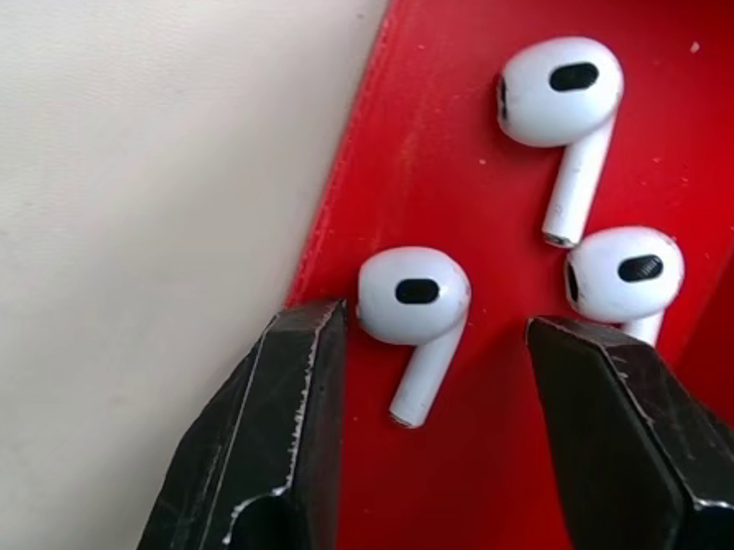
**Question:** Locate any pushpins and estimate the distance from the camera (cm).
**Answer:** I can't spot any pushpins.

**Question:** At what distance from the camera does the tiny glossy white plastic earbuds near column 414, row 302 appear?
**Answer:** About 9.4 centimeters

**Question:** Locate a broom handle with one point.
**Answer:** No broom handle in view, so I can't say.

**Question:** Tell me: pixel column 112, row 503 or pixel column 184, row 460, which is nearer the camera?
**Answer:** Pixel column 184, row 460

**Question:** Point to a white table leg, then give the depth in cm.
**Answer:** The camera can't see the white table leg from here.

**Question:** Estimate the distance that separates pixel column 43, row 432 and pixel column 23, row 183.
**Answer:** About 4.0 centimeters

